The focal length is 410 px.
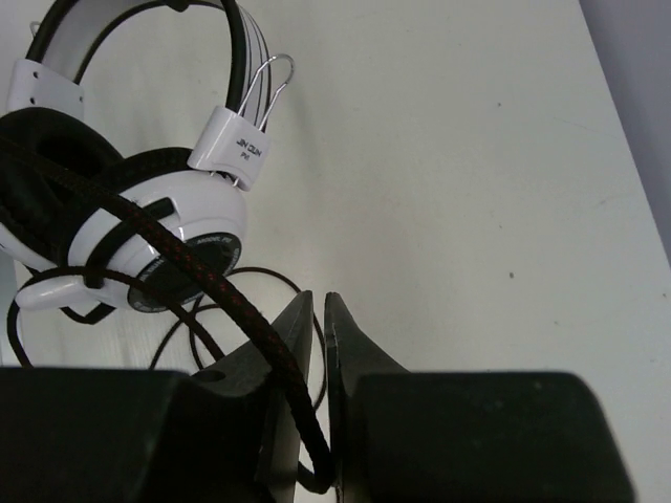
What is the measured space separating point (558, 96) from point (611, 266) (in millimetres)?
218

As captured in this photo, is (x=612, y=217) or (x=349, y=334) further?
(x=612, y=217)

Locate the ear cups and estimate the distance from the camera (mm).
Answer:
(195, 210), 204 mm

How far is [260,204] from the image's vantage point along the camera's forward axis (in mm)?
415

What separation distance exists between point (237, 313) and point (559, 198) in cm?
49.6

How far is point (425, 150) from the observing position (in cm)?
46.0

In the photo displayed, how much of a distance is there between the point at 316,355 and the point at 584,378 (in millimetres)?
465

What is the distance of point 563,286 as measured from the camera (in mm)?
460

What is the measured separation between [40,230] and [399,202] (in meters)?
0.326

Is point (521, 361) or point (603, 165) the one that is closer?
point (521, 361)

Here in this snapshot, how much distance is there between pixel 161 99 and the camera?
417 millimetres

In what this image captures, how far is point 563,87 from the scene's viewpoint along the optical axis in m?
0.511

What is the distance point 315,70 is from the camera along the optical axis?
454 millimetres

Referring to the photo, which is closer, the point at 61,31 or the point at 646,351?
the point at 61,31

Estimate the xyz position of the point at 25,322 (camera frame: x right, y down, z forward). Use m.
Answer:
(-0.274, 0.057, 0.359)

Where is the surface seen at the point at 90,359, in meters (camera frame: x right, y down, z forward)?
(-0.219, 0.091, 0.362)

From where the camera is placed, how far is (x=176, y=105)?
0.419 m

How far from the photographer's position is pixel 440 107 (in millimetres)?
474

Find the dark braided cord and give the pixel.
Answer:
(211,278)
